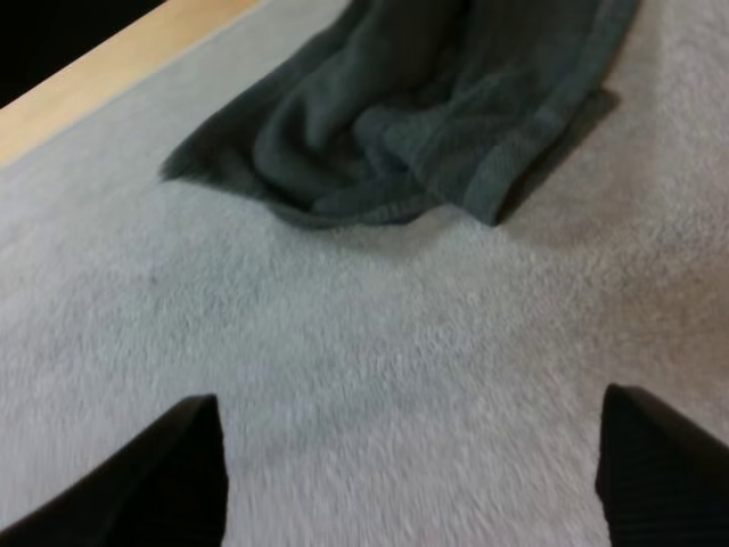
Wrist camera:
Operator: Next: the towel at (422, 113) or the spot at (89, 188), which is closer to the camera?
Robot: towel at (422, 113)
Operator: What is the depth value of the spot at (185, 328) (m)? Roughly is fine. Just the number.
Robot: 0.38
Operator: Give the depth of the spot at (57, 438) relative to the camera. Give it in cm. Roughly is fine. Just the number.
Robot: 40
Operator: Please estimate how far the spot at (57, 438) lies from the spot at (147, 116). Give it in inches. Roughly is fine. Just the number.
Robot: 8
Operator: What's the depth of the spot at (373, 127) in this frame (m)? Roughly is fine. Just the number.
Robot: 0.37
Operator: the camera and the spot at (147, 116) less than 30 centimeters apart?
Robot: no
